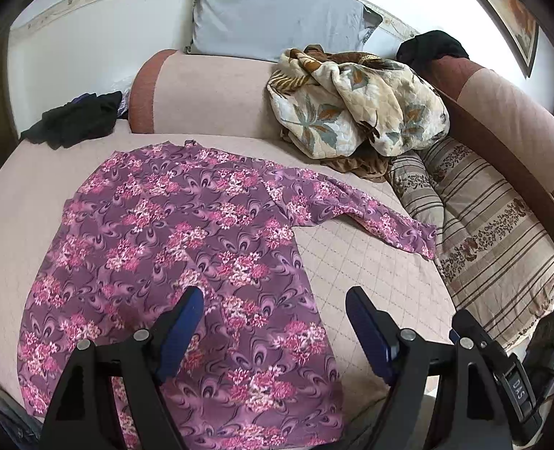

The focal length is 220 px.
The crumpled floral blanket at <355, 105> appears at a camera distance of 17.7 inches.
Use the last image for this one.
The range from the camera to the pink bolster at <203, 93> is 20.3 inches.
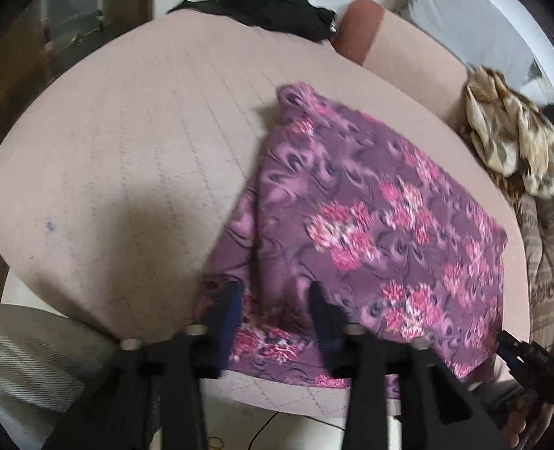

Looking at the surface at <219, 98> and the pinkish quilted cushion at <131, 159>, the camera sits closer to the pinkish quilted cushion at <131, 159>.
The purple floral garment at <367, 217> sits 7.6 inches from the camera.
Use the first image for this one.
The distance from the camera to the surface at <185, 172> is 15.6 inches.
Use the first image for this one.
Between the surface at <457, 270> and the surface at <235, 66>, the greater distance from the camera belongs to the surface at <235, 66>.
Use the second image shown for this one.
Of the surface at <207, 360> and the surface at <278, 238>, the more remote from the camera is the surface at <278, 238>.
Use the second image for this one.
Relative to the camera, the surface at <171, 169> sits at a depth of 7.0 inches.
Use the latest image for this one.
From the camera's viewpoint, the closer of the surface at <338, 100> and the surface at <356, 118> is the surface at <356, 118>.
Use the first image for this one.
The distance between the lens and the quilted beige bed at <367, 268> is 14.8 inches.
